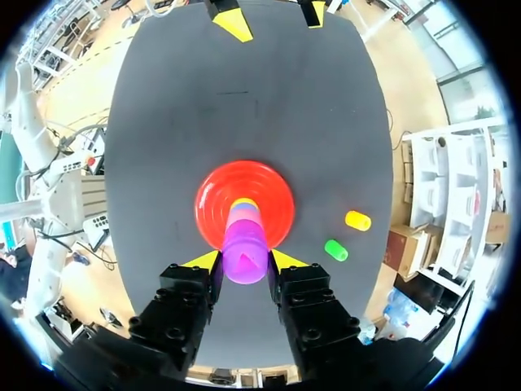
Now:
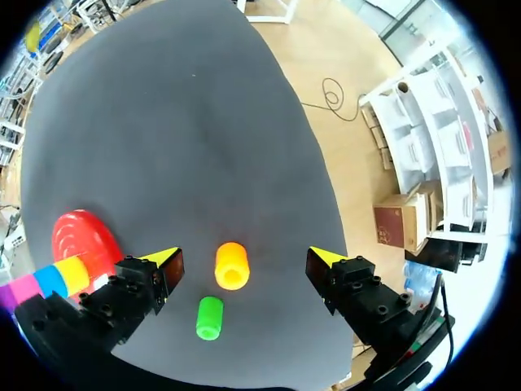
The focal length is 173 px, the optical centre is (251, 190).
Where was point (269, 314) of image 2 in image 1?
[352, 259]
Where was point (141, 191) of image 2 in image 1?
[321, 169]
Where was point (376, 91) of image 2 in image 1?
[420, 134]
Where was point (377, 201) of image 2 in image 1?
[390, 225]
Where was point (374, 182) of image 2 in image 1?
[392, 207]
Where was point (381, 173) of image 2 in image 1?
[400, 203]
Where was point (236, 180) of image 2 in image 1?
[366, 182]
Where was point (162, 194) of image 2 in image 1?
[334, 175]
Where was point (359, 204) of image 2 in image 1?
hidden
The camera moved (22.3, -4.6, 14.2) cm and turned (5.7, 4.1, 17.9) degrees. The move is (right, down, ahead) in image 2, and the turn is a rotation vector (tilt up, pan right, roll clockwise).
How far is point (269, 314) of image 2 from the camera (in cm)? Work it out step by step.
In image 1: (352, 259)
Lens distortion: too large to triangulate
Depth by eye ≈ 17.8 cm
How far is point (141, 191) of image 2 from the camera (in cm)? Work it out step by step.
In image 1: (321, 169)
Lens distortion: too large to triangulate
Depth by eye ≈ 17.0 cm
